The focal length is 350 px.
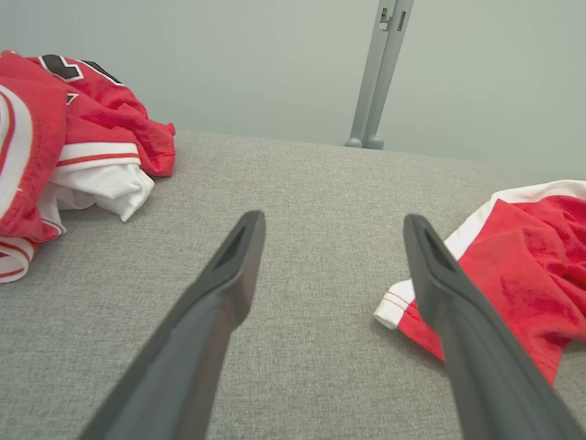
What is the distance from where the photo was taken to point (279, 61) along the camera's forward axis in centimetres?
62.5

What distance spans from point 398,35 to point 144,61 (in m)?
0.464

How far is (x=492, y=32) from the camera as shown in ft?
2.051

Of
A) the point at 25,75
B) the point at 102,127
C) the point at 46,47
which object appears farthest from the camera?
the point at 46,47

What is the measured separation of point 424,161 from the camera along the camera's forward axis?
423 millimetres

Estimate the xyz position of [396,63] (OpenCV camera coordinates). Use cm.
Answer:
(20.5, -31.0, 65.3)

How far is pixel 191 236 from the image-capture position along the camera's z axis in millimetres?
254

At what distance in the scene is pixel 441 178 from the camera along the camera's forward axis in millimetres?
380

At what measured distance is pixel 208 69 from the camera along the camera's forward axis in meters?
0.625

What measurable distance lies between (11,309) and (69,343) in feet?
0.138

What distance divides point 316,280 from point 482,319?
0.170 m

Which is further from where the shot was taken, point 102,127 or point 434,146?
point 434,146

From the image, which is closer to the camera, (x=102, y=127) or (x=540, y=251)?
(x=540, y=251)

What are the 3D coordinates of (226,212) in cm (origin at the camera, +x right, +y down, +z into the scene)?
(-5.2, -0.6, 28.1)

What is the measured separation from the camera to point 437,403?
18.1cm

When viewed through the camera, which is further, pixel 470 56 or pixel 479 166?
pixel 470 56

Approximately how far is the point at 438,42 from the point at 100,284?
2.272 feet

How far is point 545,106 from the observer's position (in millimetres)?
732

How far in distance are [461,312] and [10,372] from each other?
0.209 m

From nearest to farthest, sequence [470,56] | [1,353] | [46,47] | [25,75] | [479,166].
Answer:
1. [1,353]
2. [25,75]
3. [479,166]
4. [46,47]
5. [470,56]

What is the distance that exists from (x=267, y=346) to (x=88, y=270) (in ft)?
0.398

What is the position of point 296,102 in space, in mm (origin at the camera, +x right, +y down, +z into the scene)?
(9, -233, 675)

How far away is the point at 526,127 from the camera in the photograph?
764 millimetres
